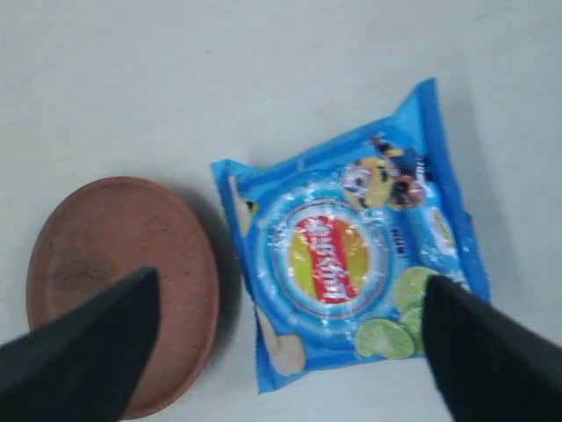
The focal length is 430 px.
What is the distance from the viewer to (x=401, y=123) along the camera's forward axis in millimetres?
207

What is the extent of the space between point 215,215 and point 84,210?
96 mm

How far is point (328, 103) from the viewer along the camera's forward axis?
251mm

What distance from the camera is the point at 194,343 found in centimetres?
26.7

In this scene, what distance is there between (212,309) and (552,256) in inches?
7.07

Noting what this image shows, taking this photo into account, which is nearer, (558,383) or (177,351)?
(558,383)

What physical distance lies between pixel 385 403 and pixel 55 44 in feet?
1.082

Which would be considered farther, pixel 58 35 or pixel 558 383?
pixel 58 35

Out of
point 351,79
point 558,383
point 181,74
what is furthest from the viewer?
point 181,74

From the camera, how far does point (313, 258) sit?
0.215 meters

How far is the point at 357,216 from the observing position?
20.9 centimetres

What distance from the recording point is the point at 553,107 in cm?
21.2

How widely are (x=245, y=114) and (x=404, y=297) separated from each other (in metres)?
0.143

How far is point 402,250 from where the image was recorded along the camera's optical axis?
20.2cm

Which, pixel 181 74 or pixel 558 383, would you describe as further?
pixel 181 74

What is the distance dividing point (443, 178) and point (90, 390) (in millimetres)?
164

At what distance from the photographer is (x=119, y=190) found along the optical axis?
0.284 metres

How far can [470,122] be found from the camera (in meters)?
0.225

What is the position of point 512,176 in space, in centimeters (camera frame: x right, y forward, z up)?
(11.5, 21.6, 0.9)

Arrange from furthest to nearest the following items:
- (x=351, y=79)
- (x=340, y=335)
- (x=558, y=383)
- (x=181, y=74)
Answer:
(x=181, y=74), (x=351, y=79), (x=340, y=335), (x=558, y=383)

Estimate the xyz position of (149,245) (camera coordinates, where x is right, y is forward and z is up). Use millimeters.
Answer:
(-85, 284, -34)

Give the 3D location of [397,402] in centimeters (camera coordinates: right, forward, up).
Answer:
(6.1, 22.8, -10.9)

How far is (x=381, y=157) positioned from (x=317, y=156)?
3.2 cm
